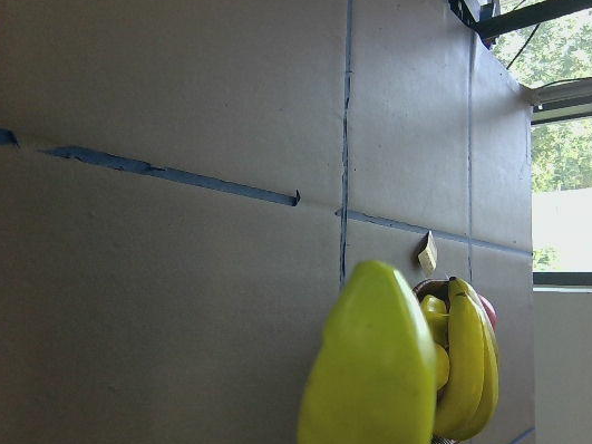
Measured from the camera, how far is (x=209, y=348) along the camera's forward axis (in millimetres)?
445

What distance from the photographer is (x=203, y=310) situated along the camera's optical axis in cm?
44.3

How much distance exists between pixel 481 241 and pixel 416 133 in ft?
0.998

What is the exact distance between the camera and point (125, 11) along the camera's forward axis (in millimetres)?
401

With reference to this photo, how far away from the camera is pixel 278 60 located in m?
0.536

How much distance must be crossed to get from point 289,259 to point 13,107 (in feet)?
0.936

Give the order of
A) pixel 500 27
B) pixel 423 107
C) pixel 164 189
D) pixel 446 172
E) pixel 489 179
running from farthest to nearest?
pixel 500 27 → pixel 489 179 → pixel 446 172 → pixel 423 107 → pixel 164 189

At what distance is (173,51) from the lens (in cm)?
43.3

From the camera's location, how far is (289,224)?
1.759 feet

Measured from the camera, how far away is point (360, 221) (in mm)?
642

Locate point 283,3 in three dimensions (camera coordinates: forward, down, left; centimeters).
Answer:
(54.9, -22.9, 1.3)

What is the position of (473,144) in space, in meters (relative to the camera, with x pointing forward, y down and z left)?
(0.956, -0.144, -0.329)

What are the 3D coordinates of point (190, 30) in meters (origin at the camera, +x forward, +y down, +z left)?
(0.449, -0.164, 0.091)

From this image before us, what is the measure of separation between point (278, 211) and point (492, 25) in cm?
84.1

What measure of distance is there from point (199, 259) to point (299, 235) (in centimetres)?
13.7

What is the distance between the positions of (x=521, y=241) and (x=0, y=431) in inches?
42.81

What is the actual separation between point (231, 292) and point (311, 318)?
123 mm

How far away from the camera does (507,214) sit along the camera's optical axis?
1094 millimetres

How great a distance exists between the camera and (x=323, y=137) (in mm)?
591

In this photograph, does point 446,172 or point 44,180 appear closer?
point 44,180

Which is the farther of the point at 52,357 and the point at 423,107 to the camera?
the point at 423,107

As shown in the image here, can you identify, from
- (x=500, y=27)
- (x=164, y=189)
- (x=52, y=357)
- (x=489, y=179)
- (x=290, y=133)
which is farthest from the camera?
(x=500, y=27)

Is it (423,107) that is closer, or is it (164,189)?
(164,189)
